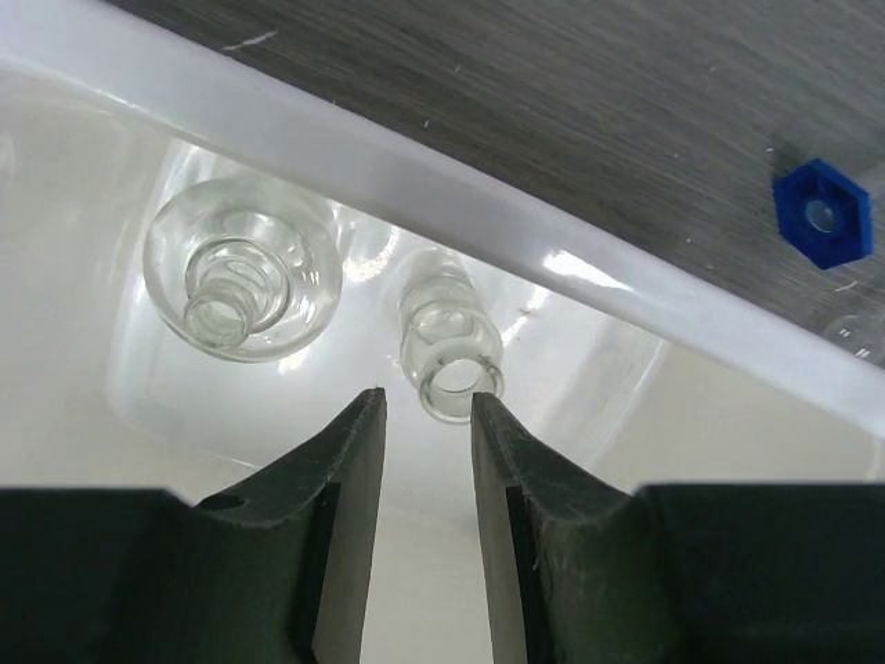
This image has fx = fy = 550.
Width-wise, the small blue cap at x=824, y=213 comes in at 4.7 cm.
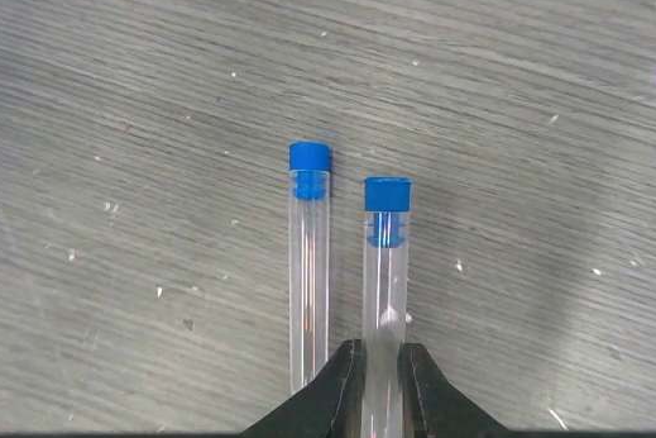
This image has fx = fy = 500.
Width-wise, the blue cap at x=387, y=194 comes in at 1.2 cm.
